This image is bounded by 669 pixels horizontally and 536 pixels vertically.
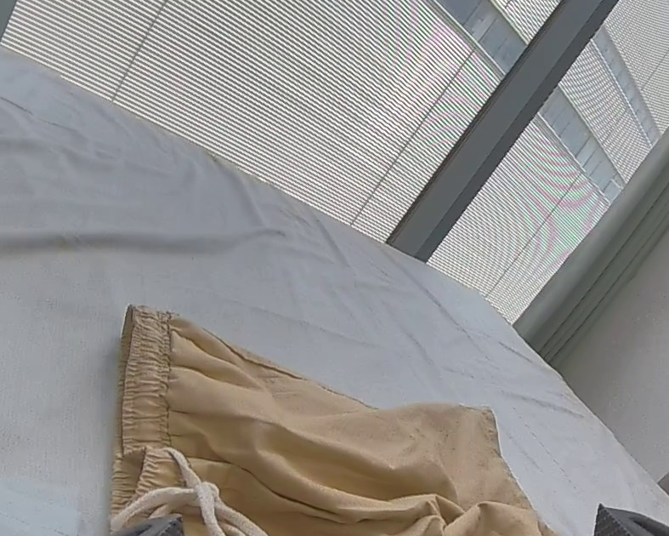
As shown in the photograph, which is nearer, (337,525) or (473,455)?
(337,525)

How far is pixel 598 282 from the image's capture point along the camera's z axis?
1943 mm

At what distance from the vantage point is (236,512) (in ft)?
0.763

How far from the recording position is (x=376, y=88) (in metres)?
1.244

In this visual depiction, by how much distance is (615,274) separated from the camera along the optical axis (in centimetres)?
193.2

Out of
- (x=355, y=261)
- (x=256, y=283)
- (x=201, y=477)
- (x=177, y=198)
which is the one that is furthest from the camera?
(x=355, y=261)

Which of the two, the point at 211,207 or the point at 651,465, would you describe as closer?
the point at 211,207

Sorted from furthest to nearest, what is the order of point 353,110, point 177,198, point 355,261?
point 353,110, point 355,261, point 177,198

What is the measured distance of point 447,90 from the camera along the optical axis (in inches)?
52.37

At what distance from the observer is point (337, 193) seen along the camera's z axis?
1373mm

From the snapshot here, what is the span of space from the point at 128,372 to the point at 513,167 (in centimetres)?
152.5

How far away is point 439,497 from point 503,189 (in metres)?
1.417

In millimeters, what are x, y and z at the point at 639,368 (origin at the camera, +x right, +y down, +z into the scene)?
(1466, 472, 1800)

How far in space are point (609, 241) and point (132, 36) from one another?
78.14 inches

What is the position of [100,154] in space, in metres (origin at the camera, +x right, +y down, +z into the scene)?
(-0.353, -0.173, 0.627)

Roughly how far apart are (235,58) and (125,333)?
37.36 inches

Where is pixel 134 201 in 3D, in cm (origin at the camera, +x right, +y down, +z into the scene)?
(-26.4, -9.0, 56.3)

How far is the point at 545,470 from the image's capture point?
0.577m

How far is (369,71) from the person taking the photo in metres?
1.210

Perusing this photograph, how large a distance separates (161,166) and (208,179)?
11.6 centimetres

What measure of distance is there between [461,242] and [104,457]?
1.497m

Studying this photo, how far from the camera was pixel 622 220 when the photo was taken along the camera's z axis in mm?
1779

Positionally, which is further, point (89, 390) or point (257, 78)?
point (257, 78)
